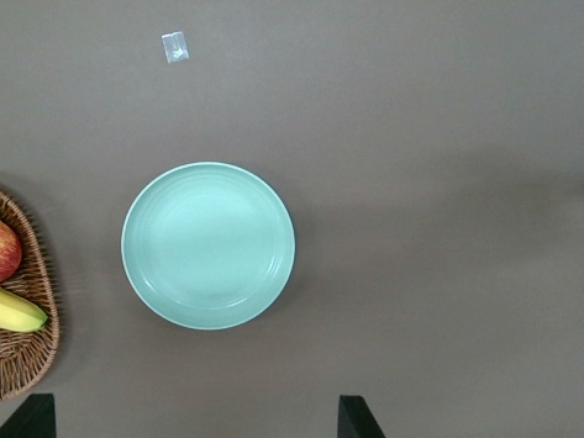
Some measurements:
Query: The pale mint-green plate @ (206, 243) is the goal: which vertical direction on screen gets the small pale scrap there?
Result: Down.
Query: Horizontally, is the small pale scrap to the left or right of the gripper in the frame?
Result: Left.
